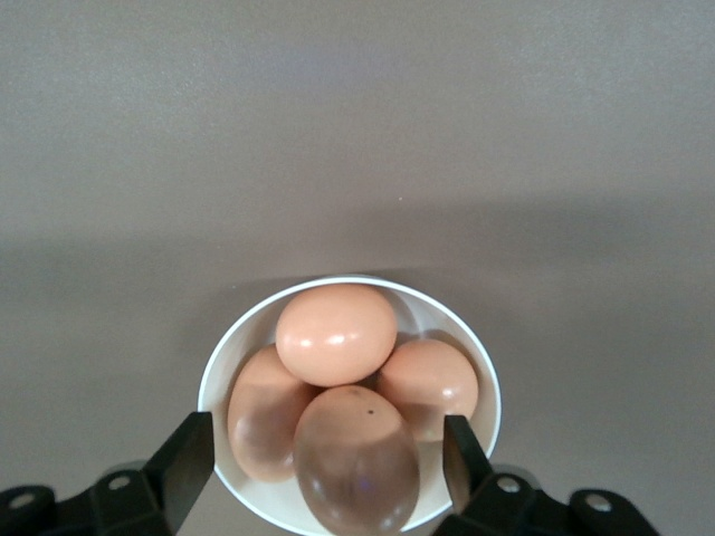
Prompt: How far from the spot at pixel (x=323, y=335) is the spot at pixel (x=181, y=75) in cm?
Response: 12.4 centimetres.

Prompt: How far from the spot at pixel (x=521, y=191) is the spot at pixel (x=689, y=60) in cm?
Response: 8.7 centimetres.

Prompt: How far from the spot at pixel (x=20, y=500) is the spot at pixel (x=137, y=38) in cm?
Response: 16.7 centimetres.

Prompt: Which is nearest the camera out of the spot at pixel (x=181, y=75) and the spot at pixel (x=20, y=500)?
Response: The spot at pixel (x=20, y=500).

